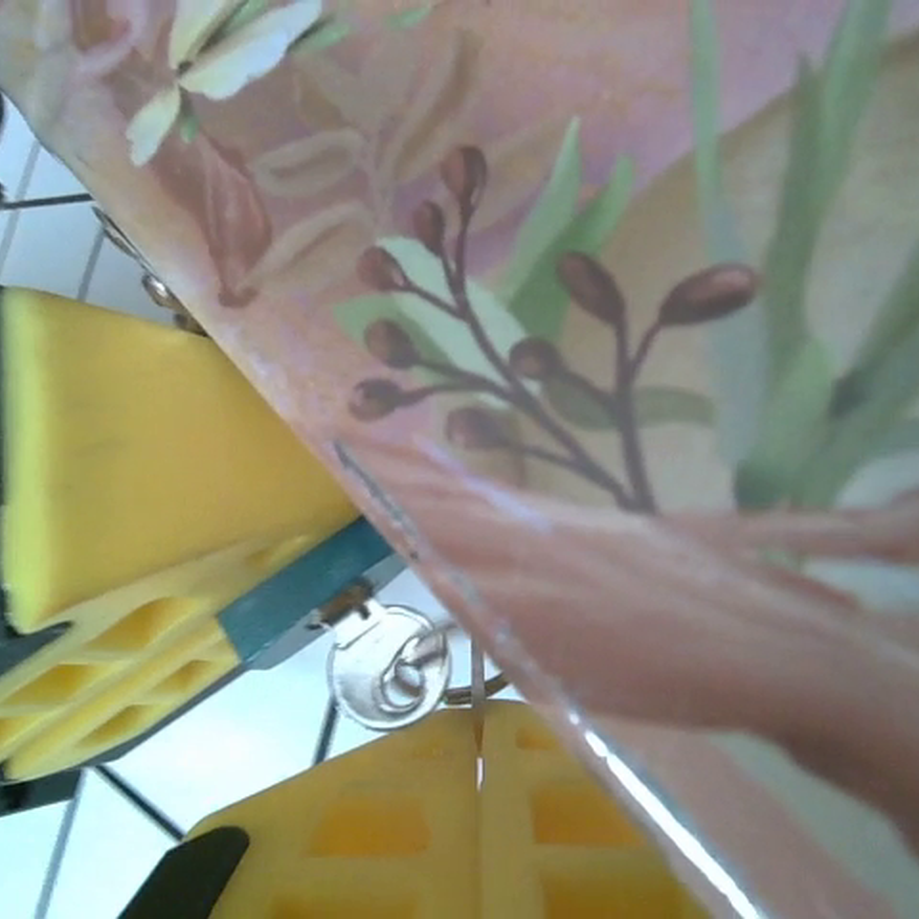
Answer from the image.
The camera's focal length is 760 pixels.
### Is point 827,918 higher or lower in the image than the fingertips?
Point 827,918 is lower in the image.

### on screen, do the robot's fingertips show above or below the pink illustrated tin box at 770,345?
The robot's fingertips appear below the pink illustrated tin box at 770,345 in the image.

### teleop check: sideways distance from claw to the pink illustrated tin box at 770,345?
1.8 centimetres right, more or less.

